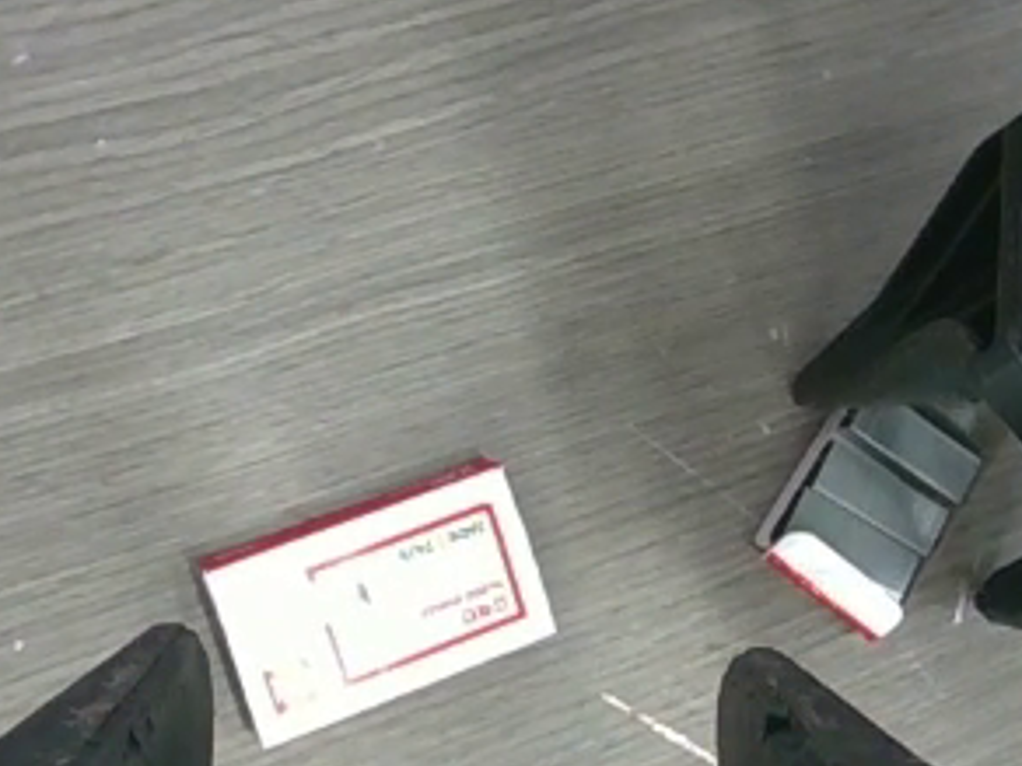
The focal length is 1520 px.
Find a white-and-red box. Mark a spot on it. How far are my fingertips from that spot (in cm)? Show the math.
Where the fingertips would meet: pixel (453, 670), depth ≈ 14.9 cm
White-and-red box: pixel (383, 599), depth ≈ 31.7 cm
Forward = object depth - fingertip depth = 31.7 - 14.9 = 16.8 cm
Right of the fingertips ≈ -1.8 cm
Down from the fingertips ≈ 0.5 cm
Total distance = √(forward² + right² + down²) = √(16.8² + (-1.8)² + 0.5²) = 16.9 cm
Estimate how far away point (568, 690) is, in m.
0.345
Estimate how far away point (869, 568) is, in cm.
35.8
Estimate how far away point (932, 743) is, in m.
0.377
